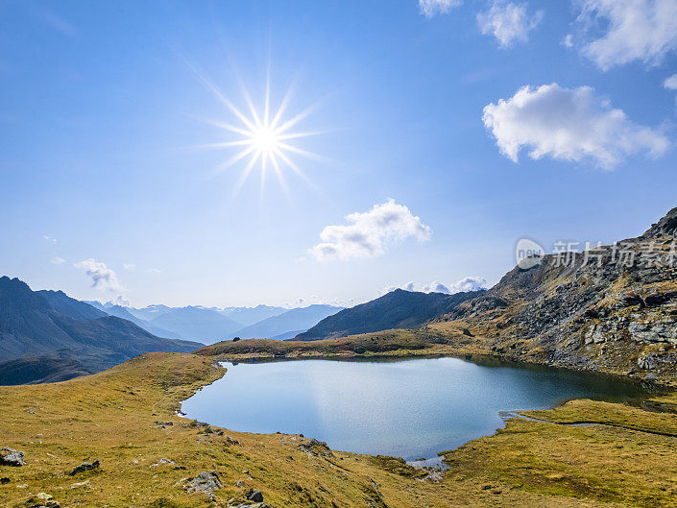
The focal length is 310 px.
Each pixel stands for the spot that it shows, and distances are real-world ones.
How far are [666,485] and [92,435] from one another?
7503 centimetres

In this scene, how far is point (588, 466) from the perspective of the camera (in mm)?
45232

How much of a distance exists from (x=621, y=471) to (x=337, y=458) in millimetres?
40500

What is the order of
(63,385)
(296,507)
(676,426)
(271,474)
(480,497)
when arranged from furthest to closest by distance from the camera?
1. (63,385)
2. (676,426)
3. (480,497)
4. (271,474)
5. (296,507)

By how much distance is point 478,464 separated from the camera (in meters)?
50.1

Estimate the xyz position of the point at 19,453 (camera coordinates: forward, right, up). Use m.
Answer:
(27.67, -27.64, -17.41)

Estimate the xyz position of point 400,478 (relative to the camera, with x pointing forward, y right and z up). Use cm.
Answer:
(4615, 938, -3353)

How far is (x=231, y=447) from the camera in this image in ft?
129

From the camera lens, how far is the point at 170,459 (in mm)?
30071

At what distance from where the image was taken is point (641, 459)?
4607 cm

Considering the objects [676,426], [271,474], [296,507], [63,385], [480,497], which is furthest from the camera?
[63,385]

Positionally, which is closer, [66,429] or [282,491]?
[282,491]

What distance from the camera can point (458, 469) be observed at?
49.2 meters

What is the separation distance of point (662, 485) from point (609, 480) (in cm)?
533

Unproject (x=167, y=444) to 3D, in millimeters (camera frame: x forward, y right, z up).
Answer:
(37221, -20105, -22520)

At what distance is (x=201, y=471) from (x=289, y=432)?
45.8 meters

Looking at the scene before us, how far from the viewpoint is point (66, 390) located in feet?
237

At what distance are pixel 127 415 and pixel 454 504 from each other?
63471mm

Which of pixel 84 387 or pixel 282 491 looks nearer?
pixel 282 491

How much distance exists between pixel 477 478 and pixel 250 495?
125 ft

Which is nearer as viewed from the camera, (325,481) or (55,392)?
(325,481)

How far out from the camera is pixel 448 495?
134 feet

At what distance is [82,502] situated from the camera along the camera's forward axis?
2037 cm
